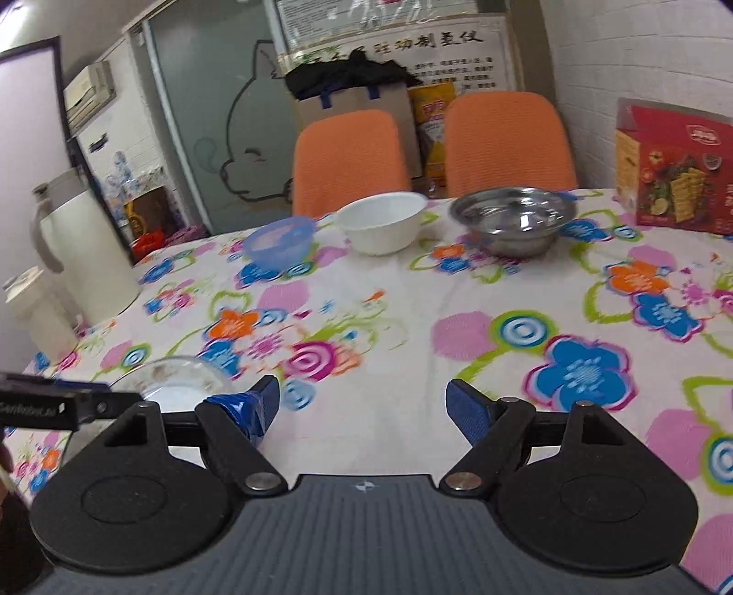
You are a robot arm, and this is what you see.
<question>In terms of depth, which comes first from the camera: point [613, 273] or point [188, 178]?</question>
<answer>point [613, 273]</answer>
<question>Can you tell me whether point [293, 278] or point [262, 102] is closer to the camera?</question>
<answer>point [293, 278]</answer>
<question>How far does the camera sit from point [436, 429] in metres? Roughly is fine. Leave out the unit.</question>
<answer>0.2</answer>
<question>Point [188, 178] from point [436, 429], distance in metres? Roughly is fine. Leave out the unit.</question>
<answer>1.9</answer>
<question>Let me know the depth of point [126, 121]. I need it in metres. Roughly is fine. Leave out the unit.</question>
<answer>1.5</answer>
